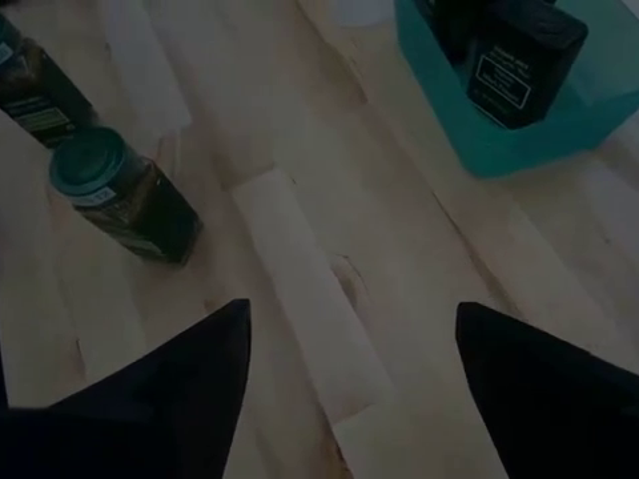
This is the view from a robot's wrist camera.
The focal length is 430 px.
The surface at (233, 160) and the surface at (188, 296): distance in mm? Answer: From the surface at (233, 160) to the surface at (188, 296) it is 117 mm.
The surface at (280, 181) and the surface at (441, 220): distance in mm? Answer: From the surface at (280, 181) to the surface at (441, 220) it is 126 mm.
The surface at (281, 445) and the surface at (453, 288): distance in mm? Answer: From the surface at (281, 445) to the surface at (453, 288) it is 150 mm.
